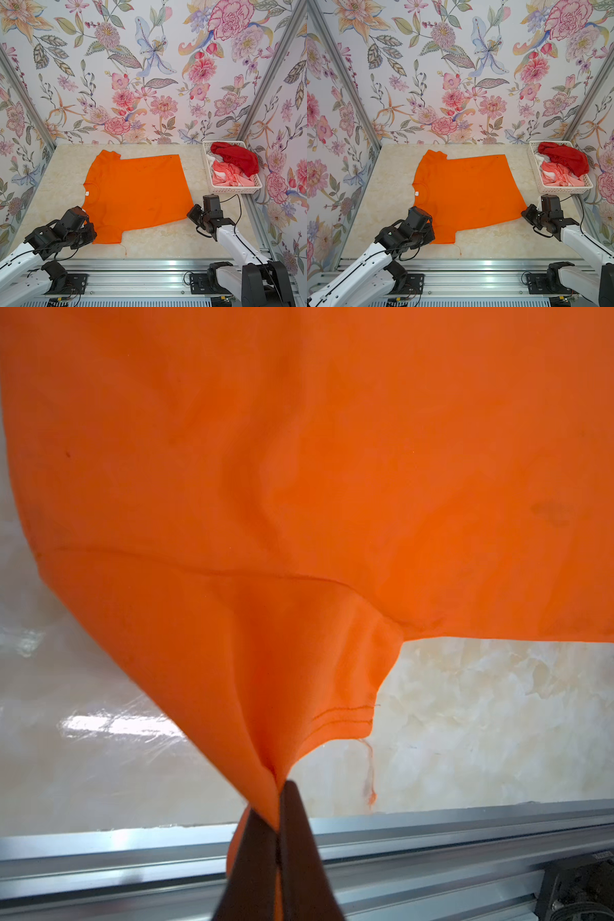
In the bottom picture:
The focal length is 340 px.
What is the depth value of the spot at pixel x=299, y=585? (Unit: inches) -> About 6.7 inches.
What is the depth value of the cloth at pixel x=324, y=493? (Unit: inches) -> About 6.6 inches.
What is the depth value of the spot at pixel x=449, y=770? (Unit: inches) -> About 10.6 inches.
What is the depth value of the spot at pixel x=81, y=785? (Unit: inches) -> About 5.8 inches.
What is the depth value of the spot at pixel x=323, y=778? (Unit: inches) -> About 8.3 inches.
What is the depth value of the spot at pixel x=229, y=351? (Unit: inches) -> About 5.3 inches.
